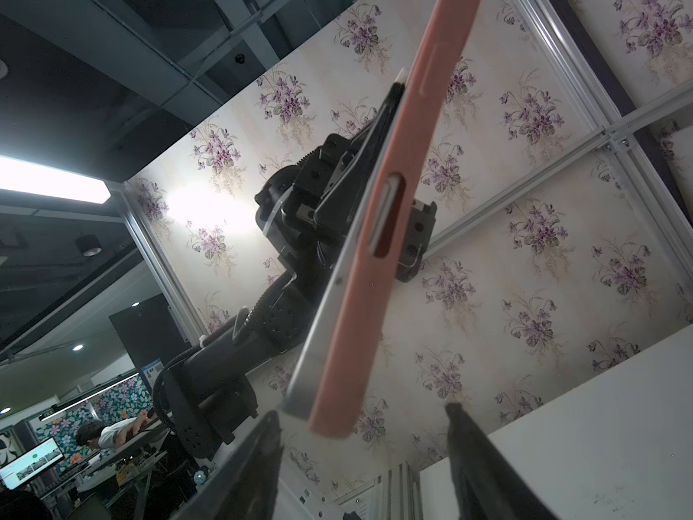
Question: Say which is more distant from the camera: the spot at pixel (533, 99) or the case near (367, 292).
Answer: The spot at pixel (533, 99) is further.

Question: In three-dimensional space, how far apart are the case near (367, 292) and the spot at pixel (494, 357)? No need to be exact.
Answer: I get 72 centimeters.

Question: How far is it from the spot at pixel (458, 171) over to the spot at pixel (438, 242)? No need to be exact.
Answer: It comes to 16 centimeters.

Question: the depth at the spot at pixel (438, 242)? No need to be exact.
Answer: 64 centimeters, roughly.

